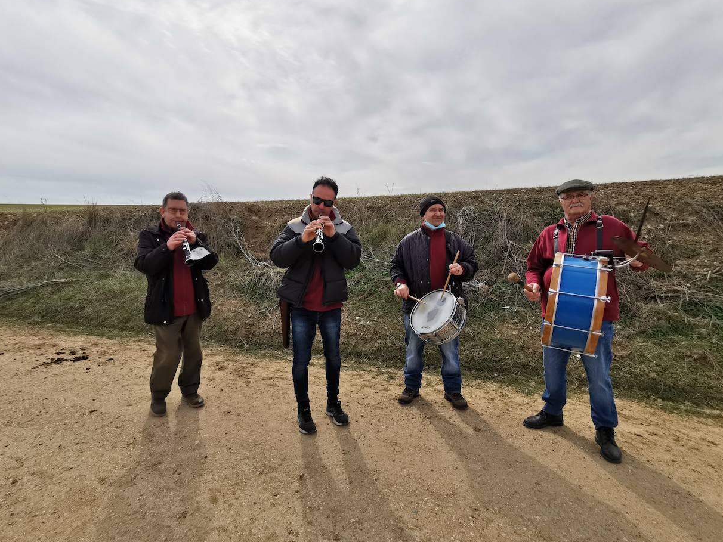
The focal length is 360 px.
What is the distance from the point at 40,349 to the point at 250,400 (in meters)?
4.13

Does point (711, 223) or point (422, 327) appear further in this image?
point (711, 223)

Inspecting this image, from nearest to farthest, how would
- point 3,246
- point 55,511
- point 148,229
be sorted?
point 55,511 → point 148,229 → point 3,246

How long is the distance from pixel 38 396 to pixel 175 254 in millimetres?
2441

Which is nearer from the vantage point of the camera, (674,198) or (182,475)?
(182,475)

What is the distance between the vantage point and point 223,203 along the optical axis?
38.2ft

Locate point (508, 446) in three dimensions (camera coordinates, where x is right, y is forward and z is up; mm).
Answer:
(1300, 3161, -1559)

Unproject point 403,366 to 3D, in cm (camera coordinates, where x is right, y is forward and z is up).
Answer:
(59, 502, -136)

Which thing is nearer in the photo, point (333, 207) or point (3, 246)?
point (333, 207)

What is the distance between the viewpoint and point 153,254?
3328mm

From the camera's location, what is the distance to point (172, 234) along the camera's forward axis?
355cm

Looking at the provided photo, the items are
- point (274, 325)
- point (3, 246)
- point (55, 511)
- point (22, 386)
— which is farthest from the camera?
point (3, 246)

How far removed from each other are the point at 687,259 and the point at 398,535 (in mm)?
6840

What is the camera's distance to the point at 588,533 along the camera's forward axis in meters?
2.28

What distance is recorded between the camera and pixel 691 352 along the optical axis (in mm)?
4518

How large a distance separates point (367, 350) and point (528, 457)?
9.05ft

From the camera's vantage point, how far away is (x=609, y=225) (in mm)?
2990

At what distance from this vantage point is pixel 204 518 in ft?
7.80

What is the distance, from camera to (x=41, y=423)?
351 cm

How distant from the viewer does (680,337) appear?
4.80 metres

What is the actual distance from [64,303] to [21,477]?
6298 mm

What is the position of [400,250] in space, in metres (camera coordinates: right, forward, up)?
(0.43, 3.94, 0.22)

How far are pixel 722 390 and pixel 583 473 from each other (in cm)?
257
